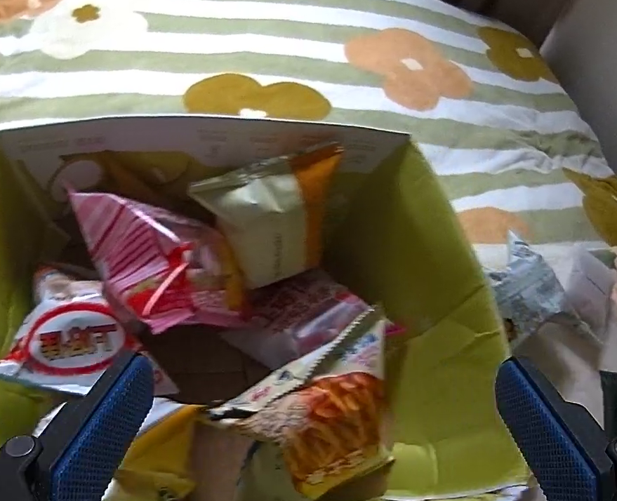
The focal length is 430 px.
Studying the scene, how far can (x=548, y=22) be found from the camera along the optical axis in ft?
3.60

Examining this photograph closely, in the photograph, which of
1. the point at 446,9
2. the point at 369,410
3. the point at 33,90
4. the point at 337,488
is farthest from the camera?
the point at 446,9

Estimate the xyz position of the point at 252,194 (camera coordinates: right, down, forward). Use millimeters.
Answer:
(-33, -33, 249)

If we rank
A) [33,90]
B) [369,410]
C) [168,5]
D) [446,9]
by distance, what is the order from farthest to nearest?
[446,9] > [168,5] > [33,90] > [369,410]

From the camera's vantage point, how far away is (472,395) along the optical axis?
0.755 feet

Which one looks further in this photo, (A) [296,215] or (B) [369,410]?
(A) [296,215]

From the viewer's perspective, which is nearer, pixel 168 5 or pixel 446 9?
pixel 168 5

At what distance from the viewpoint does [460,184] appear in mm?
686

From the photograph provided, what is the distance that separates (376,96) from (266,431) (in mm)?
709

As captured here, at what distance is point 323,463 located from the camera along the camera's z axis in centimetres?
19.1

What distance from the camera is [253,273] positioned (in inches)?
10.90

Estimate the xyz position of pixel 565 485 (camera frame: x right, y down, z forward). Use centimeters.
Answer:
(5.1, 4.8, 6.6)

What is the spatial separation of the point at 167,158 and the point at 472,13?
1.15 m

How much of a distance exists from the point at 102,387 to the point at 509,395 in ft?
0.33

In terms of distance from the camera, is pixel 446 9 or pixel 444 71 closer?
pixel 444 71

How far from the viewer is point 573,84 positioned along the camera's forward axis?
40.94 inches

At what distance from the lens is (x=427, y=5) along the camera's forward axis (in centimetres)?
99.9

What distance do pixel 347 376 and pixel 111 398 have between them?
0.444 ft

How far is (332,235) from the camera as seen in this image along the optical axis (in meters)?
0.35

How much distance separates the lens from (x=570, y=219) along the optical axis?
0.63 m

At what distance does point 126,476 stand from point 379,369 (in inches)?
5.21

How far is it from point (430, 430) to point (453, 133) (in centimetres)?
63.6

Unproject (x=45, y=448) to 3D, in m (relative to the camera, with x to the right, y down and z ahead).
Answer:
(-0.052, 0.039, 0.067)
